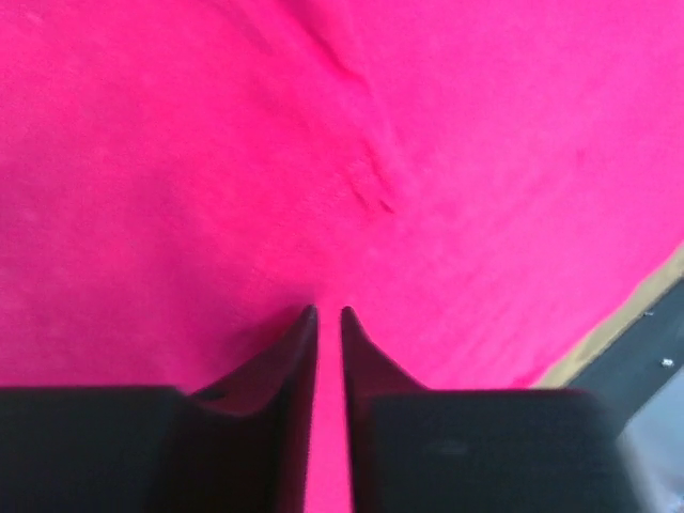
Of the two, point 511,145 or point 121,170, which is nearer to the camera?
point 121,170

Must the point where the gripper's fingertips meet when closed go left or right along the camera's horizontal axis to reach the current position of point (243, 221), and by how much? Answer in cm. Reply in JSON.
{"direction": "left", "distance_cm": 2.6}

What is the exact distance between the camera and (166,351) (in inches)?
5.45

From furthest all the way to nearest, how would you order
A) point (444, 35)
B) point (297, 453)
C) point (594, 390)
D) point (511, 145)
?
point (594, 390)
point (511, 145)
point (444, 35)
point (297, 453)

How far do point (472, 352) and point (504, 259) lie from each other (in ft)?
0.18

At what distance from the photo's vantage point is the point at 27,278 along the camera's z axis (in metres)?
0.11

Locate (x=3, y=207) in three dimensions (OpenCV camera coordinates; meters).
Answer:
(-0.085, -0.013, 0.103)

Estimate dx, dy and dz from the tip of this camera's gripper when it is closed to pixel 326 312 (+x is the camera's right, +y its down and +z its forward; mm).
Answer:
(-1, 1, 16)

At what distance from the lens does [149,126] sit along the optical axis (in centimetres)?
11.0

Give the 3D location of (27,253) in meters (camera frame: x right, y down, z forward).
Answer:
(-0.084, -0.002, 0.109)

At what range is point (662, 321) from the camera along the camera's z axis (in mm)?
337

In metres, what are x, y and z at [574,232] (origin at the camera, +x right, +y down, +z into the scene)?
(0.125, -0.016, 0.227)

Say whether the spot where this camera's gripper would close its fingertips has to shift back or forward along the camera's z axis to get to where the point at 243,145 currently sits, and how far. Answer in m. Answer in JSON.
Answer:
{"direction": "back", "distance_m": 0.026}

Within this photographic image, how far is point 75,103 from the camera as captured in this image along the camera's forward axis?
101 mm

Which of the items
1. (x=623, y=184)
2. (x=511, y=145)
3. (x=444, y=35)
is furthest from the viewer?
(x=623, y=184)

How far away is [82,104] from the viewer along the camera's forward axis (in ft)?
0.33

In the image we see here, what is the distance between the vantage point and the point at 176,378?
5.68 inches

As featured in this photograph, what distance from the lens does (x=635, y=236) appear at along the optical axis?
10.30 inches

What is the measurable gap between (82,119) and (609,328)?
33.2cm

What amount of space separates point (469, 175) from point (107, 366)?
0.15 metres

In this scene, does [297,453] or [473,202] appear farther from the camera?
[473,202]

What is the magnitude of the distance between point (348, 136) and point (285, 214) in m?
0.03

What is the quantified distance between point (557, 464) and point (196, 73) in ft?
0.38

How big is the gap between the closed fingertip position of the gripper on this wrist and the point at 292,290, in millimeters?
16

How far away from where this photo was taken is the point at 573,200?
0.21 meters

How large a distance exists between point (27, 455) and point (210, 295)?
0.359 ft

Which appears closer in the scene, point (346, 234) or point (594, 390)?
point (346, 234)
